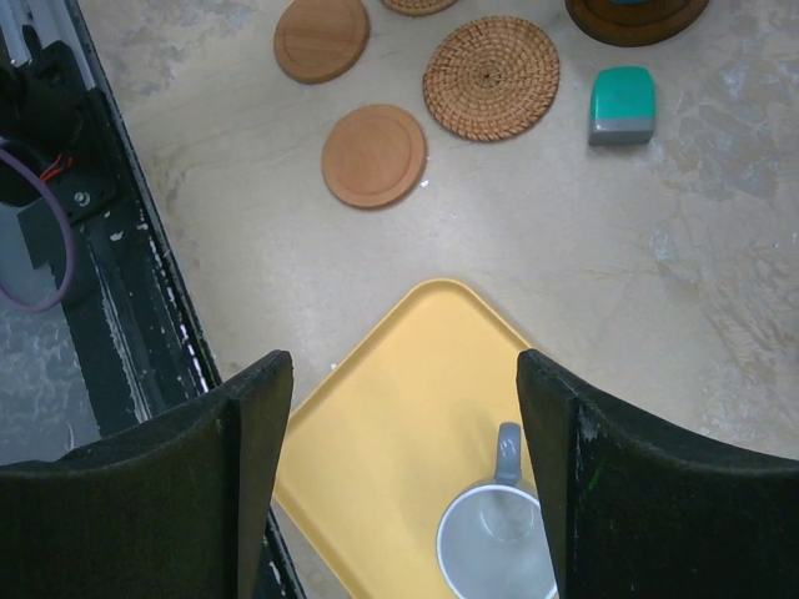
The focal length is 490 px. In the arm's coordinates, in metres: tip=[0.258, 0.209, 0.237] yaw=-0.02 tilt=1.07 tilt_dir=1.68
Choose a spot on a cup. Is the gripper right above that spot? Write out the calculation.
Cup: at (492, 549)
Where the gripper would land: (479, 375)
Offset right in the image ≈ 0.008 m
Offset up in the image ≈ -0.115 m
Image right, in the arm's axes = (cos(yaw), sin(yaw)) = (cos(-0.02), sin(-0.02)) = (1.000, -0.020)
Image up, in the arm's axes = (-sin(yaw), cos(yaw)) = (0.020, 1.000)
Move = offset right · image right + offset up · image up = 0.008 · (1.000, -0.020) + (-0.115) · (0.020, 1.000) = (0.006, -0.115) m
Target = tip + move = (0.258, 0.209) + (0.006, -0.115) = (0.264, 0.094) m
Length of the move = √(0.006² + (-0.115)²) = 0.115 m
Lined up (within 0.02 m)? 0.115 ≥ 0.02, so no
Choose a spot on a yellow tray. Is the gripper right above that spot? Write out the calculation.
Yellow tray: at (395, 433)
Where the gripper would land: (479, 375)
Offset right in the image ≈ -0.065 m
Offset up in the image ≈ -0.043 m
Image right, in the arm's axes = (cos(yaw), sin(yaw)) = (cos(-0.02), sin(-0.02)) = (1.000, -0.020)
Image up, in the arm's axes = (-sin(yaw), cos(yaw)) = (0.020, 1.000)
Move = offset right · image right + offset up · image up = -0.065 · (1.000, -0.020) + (-0.043) · (0.020, 1.000) = (-0.066, -0.042) m
Target = tip + move = (0.258, 0.209) + (-0.066, -0.042) = (0.192, 0.167) m
Length of the move = √((-0.066)² + (-0.042)²) = 0.078 m
Lined up (within 0.02 m)? 0.078 ≥ 0.02, so no
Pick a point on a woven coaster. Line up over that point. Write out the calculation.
Woven coaster: at (492, 75)
Where the gripper would land: (479, 375)
Offset right in the image ≈ 0.018 m
Offset up in the image ≈ 0.237 m
Image right, in the arm's axes = (cos(yaw), sin(yaw)) = (cos(-0.02), sin(-0.02)) = (1.000, -0.020)
Image up, in the arm's axes = (-sin(yaw), cos(yaw)) = (0.020, 1.000)
Move = offset right · image right + offset up · image up = 0.018 · (1.000, -0.020) + 0.237 · (0.020, 1.000) = (0.023, 0.237) m
Target = tip + move = (0.258, 0.209) + (0.023, 0.237) = (0.281, 0.446) m
Length of the move = √(0.023² + 0.237²) = 0.238 m
Lined up before the move (within 0.02 m)? 0.238 ≥ 0.02, so no
